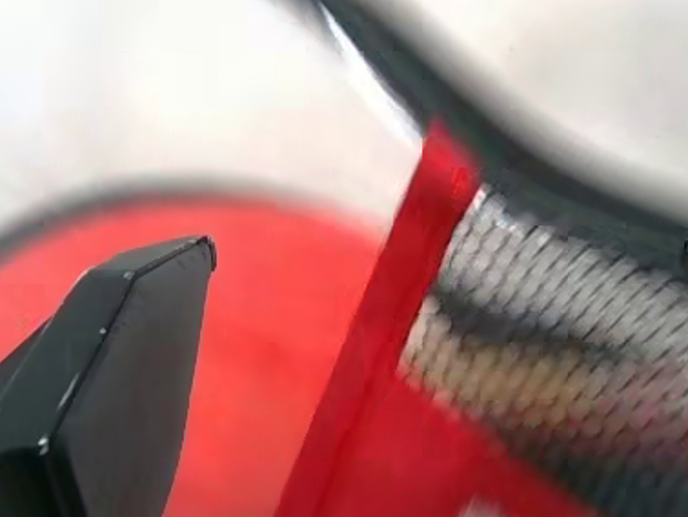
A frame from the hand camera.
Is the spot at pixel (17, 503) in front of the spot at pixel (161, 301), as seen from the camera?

Yes.

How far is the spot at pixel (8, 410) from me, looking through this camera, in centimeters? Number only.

6.4

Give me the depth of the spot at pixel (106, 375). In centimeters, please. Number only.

6.9

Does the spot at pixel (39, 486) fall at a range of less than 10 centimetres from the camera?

Yes.

